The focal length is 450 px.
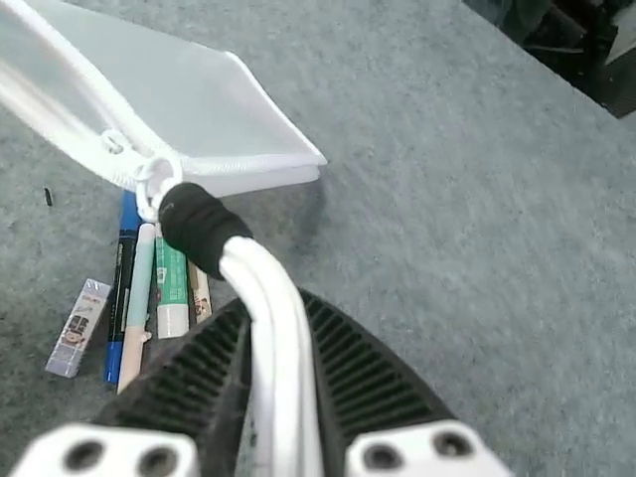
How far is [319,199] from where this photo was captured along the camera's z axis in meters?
0.352

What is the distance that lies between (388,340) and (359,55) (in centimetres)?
24.5

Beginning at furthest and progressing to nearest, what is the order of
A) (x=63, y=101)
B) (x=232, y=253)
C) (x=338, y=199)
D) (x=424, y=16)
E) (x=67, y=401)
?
(x=424, y=16) → (x=338, y=199) → (x=67, y=401) → (x=63, y=101) → (x=232, y=253)

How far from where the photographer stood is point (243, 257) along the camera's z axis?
127 mm

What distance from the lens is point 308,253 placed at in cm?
33.8

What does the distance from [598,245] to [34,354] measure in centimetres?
45.2

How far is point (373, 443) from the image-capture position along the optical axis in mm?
77

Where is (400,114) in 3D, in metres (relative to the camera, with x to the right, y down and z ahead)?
(0.077, -0.102, 0.394)

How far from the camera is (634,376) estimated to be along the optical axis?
0.382m

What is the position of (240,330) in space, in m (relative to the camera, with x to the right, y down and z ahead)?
(-0.018, 0.025, 0.114)

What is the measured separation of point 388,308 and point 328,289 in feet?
0.160

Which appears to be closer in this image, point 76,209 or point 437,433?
point 437,433

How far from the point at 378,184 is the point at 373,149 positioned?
0.102 feet

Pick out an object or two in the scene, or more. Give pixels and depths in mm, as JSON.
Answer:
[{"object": "blue pen", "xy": [121, 289], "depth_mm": 291}, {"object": "green tube", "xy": [171, 283], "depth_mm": 293}]

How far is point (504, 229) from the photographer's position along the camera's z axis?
0.389 m

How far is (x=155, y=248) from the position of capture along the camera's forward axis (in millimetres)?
305

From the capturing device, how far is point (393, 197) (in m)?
0.369

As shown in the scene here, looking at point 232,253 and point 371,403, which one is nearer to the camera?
point 371,403
